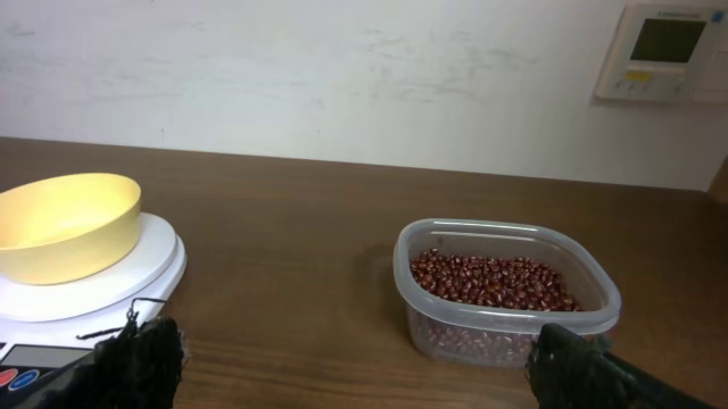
the surface at (675,224) z distance from camera	0.512 m
the surface at (149,132) z distance from camera	0.629 m
the surface at (631,380) z distance from camera	0.064 m
the surface at (698,322) z distance from camera	0.346 m
